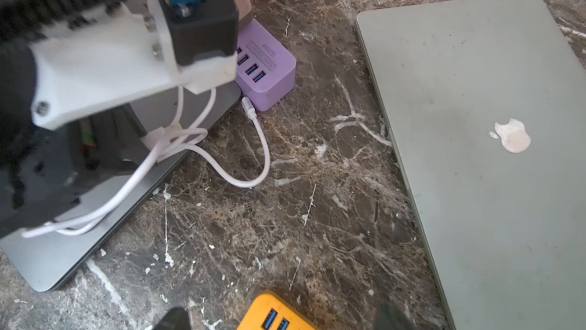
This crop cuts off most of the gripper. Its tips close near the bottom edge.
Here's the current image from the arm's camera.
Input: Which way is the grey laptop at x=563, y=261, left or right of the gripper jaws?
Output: Right.
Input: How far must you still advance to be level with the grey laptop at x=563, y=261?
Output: 11.1 cm.
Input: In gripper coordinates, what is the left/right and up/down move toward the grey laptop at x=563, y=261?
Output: 21.9 cm to the right; 8.7 cm down.
